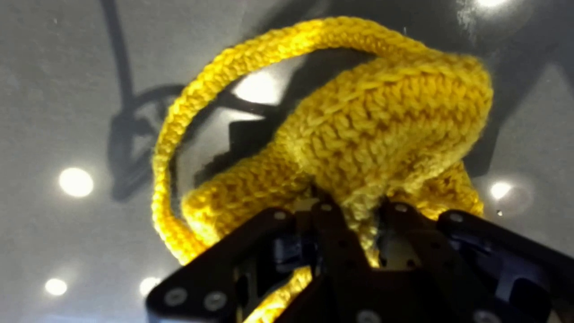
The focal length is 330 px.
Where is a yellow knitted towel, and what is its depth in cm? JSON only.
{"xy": [373, 140], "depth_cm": 13.0}
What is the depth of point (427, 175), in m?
0.142
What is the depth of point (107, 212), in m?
0.192
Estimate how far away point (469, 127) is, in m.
0.136
